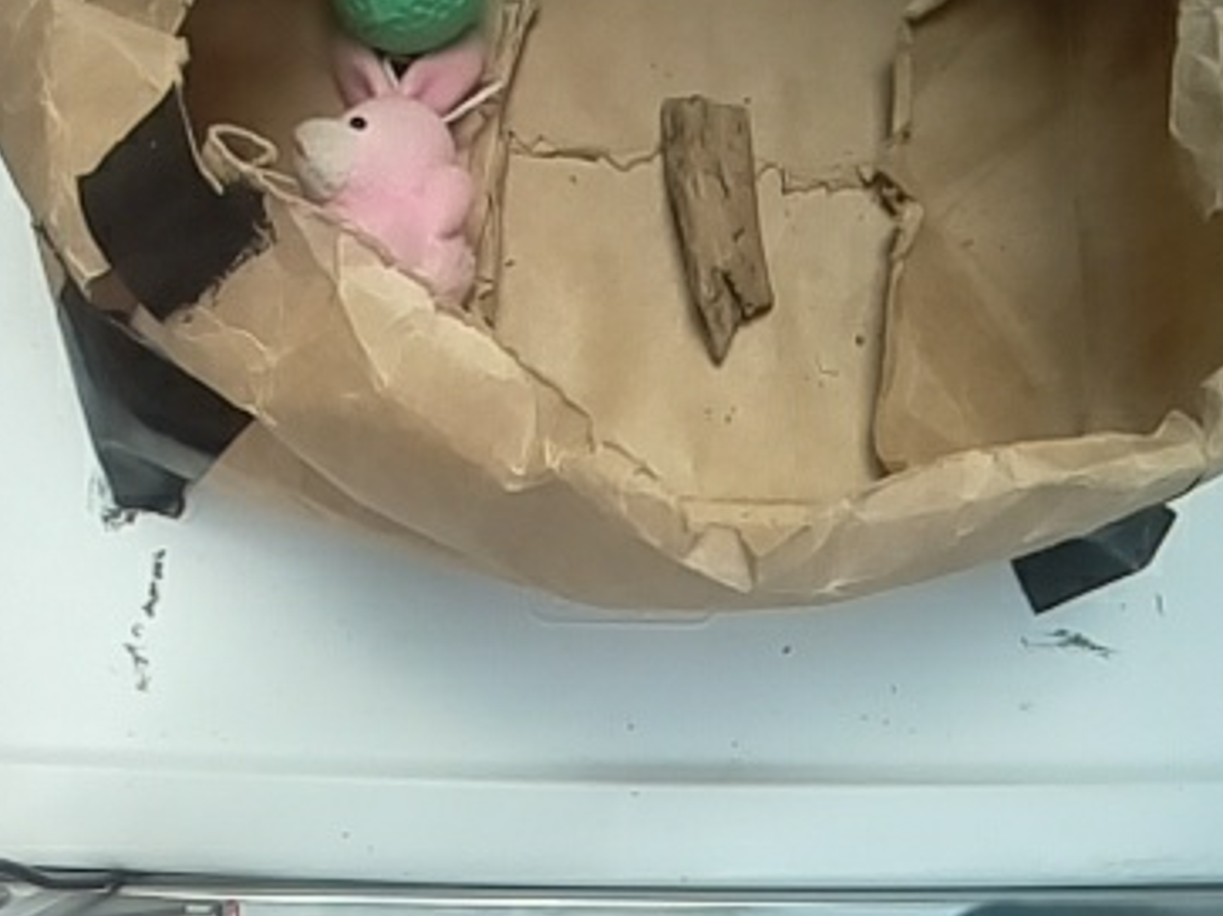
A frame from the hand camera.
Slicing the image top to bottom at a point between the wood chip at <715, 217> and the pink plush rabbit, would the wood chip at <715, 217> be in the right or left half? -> Right
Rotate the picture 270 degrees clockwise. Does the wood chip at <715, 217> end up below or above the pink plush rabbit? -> Above
